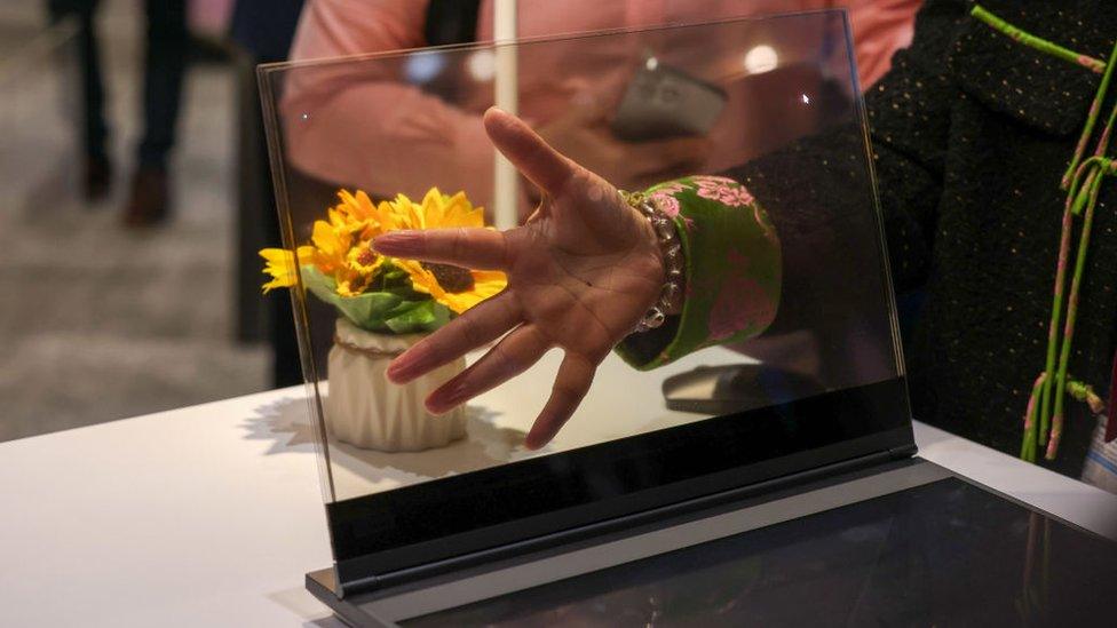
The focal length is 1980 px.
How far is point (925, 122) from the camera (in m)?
1.550
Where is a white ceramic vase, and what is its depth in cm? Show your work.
Position in the image: (382, 398)
Opposite edges: (330, 350), (445, 445)
Span in the image = √((445 - 330)² + (445 - 350)²) = 149 px
Physical span ≈ 9.2 cm
Depth = focal length · physical span / span in the image = 1980 · 9.2 / 149 = 122.3 cm
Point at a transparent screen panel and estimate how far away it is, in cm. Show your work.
Position in the image: (633, 144)
Opposite edges: (299, 281), (876, 208)
Span in the image = √((876 - 299)² + (281 - 208)²) = 582 px
Physical span ≈ 37.3 cm
Depth = focal length · physical span / span in the image = 1980 · 37.3 / 582 = 126.9 cm
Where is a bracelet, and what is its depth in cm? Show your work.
Position in the image: (667, 256)
Opposite edges: (642, 192), (663, 323)
Span in the image = √((663 - 642)² + (323 - 192)²) = 133 px
Physical span ≈ 8.4 cm
Depth = focal length · physical span / span in the image = 1980 · 8.4 / 133 = 125.1 cm
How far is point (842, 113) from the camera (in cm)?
135.1
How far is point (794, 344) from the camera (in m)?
1.318
